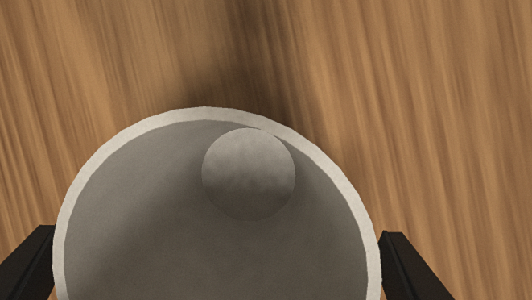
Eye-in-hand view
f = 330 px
Does the surface at x=447, y=10 lie left or right of the jaws? Answer in a sentence. The surface at x=447, y=10 lies to the gripper's right.
Which lies nearer to the arm's fingertips, the cup or the surface at x=473, y=252? Answer in a sentence. The hand is nearer to either the cup or the surface at x=473, y=252, and that one is the cup.
At what distance from the camera does the surface at x=447, y=10 appear? A rough figure will do. Answer in a sentence. The depth of the surface at x=447, y=10 is 6 inches.
